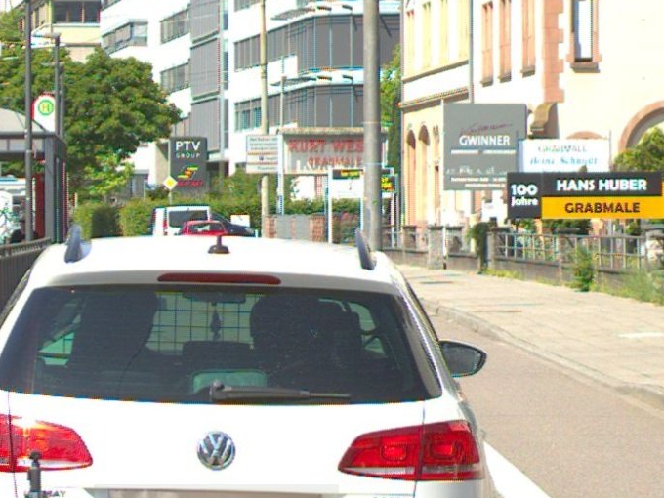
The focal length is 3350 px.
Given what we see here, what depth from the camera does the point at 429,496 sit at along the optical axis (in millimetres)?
9013

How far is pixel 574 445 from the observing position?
2275 centimetres

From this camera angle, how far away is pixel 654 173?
243 feet

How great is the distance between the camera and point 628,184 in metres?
72.1

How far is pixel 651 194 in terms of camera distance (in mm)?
72009
